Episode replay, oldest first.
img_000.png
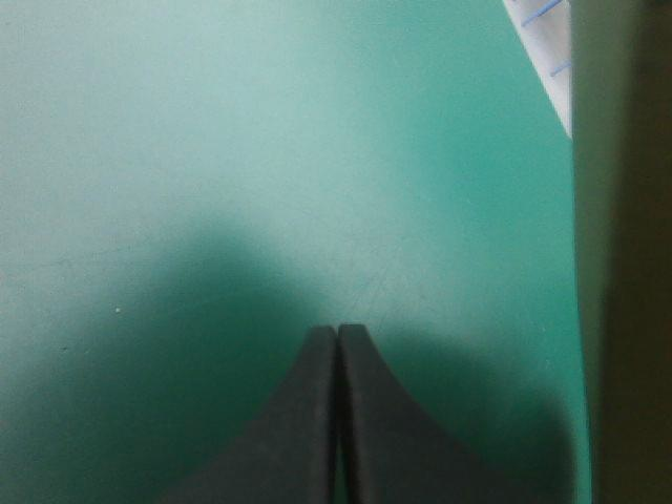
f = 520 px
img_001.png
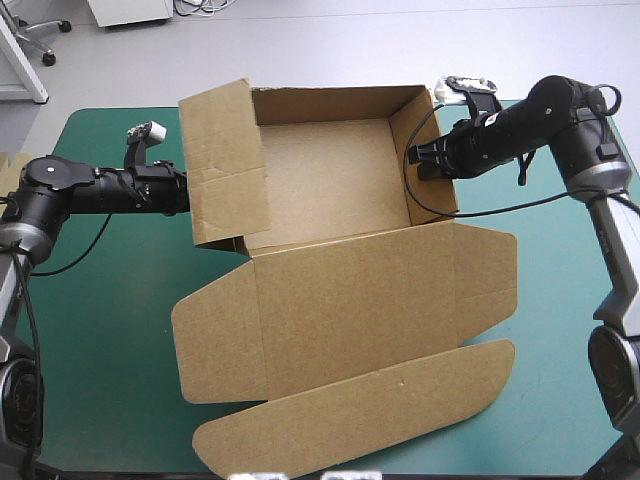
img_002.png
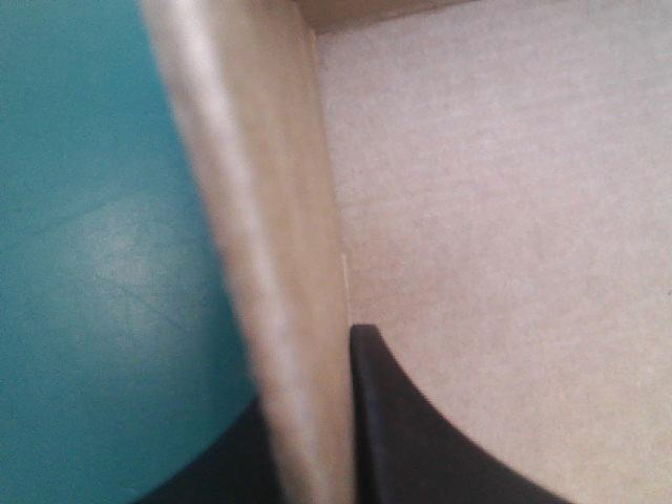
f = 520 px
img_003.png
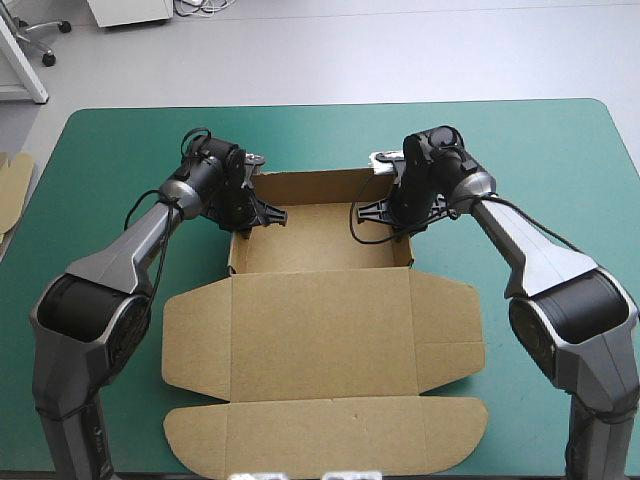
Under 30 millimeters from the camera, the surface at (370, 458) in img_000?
no
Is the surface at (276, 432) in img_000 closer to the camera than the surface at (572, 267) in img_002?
yes
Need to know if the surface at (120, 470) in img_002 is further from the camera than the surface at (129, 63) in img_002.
yes
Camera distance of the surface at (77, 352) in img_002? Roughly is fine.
approximately 159 millimeters
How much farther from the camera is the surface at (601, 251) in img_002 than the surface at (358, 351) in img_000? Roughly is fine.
51 millimeters
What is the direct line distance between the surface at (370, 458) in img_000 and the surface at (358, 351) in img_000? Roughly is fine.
approximately 34 millimeters
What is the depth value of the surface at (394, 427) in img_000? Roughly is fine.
approximately 76 millimeters
